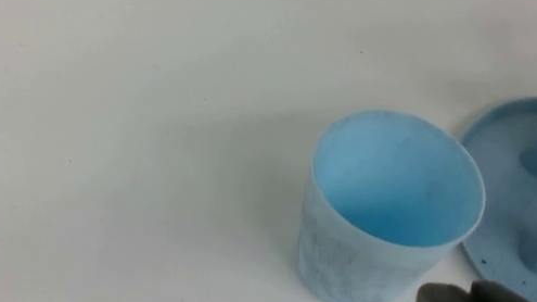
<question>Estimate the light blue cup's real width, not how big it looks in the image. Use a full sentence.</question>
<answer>To fit around the light blue cup, the fingers should spread 109 millimetres.</answer>
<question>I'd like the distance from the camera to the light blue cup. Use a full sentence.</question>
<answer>From where the picture was taken, the light blue cup is about 352 millimetres away.</answer>
